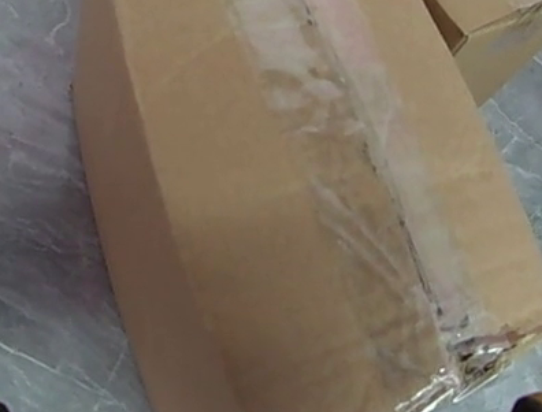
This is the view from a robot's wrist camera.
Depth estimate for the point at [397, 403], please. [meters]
0.154

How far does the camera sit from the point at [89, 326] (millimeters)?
295

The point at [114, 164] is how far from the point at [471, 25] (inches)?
6.7

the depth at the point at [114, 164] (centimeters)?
22.5

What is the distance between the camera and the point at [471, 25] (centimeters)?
24.4

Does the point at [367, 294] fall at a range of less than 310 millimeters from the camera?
yep

